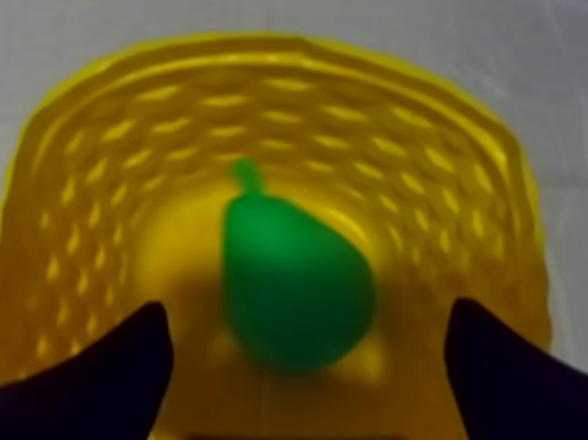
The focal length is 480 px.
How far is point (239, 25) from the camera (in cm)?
28.0
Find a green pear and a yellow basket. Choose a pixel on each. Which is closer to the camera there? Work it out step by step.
Green pear: pixel (294, 285), depth: about 22.4 cm
Yellow basket: pixel (269, 53), depth: about 16.3 cm
Comparison: 16.3 < 22.4
Closer to the camera: yellow basket
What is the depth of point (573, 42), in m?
0.328
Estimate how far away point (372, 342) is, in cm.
22.7
